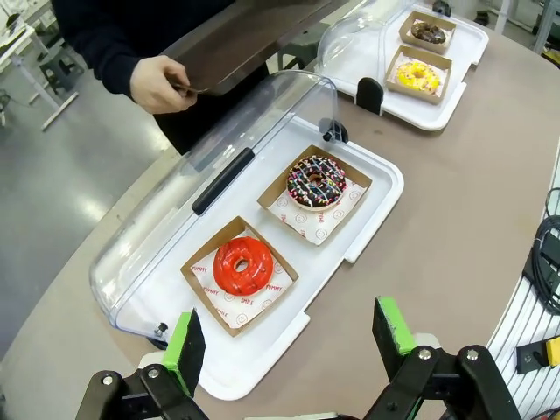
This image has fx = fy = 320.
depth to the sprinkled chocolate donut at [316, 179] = 524 millimeters
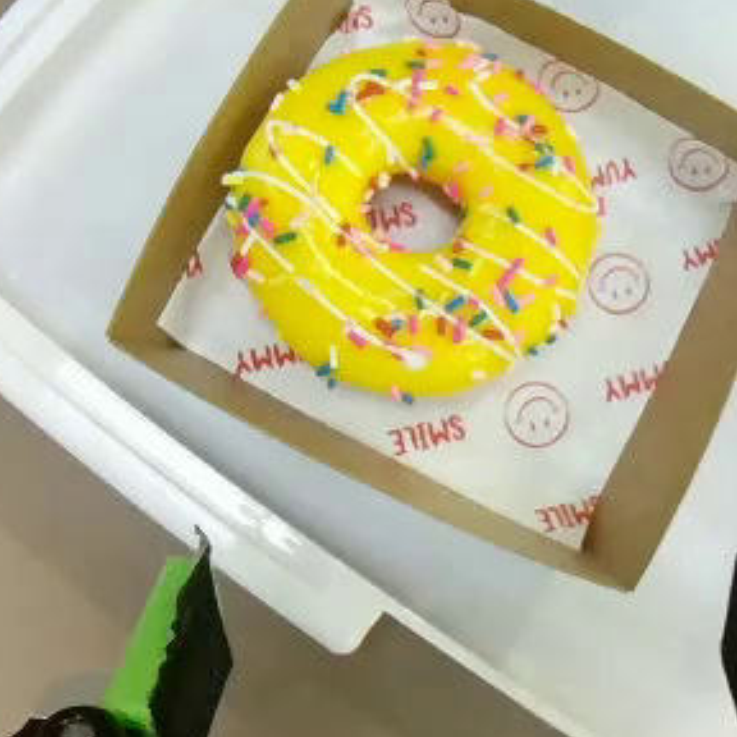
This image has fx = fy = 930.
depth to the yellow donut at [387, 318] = 214 millimeters
